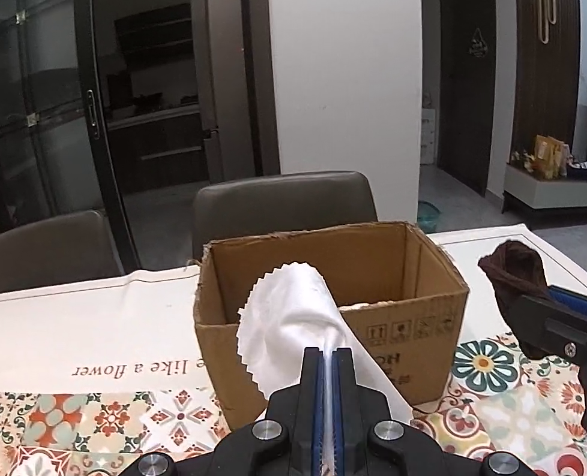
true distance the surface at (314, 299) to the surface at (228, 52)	149.6 cm.
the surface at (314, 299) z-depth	14.3 cm.
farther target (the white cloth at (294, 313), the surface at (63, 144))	The surface at (63, 144).
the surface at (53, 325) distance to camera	53.3 cm.
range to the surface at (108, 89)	317.5 cm.
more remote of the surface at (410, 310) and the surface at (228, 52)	The surface at (228, 52).
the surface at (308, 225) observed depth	73.8 cm.
